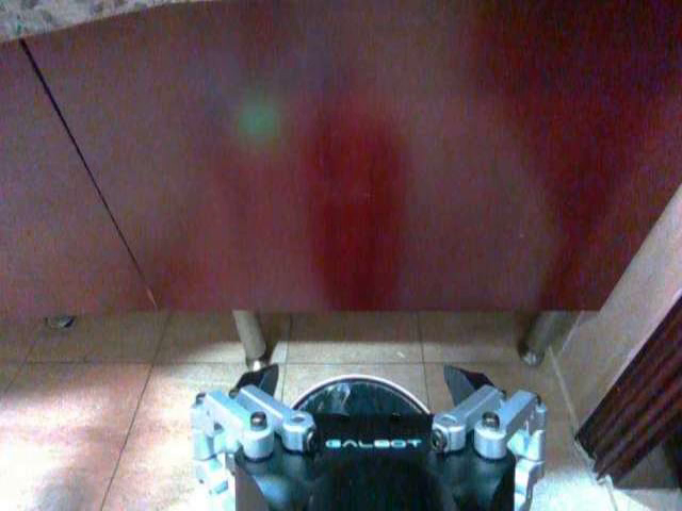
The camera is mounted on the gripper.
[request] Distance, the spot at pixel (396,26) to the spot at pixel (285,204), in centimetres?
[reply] around 21.8cm
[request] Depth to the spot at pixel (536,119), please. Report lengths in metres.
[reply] around 0.399m
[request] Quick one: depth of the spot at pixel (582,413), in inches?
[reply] around 25.6in
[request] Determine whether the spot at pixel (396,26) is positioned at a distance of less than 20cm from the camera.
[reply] no
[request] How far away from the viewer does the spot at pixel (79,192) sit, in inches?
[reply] around 18.1in
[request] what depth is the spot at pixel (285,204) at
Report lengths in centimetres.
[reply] around 47.0cm
